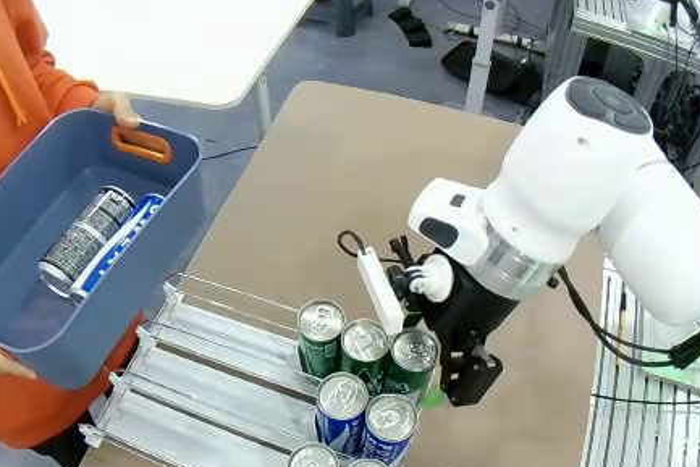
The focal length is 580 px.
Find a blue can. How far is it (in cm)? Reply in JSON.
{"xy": [341, 396], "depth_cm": 56.9}
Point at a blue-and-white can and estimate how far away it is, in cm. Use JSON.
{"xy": [388, 412], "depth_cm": 55.7}
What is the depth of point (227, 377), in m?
0.739
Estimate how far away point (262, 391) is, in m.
0.725
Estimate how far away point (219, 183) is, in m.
2.191
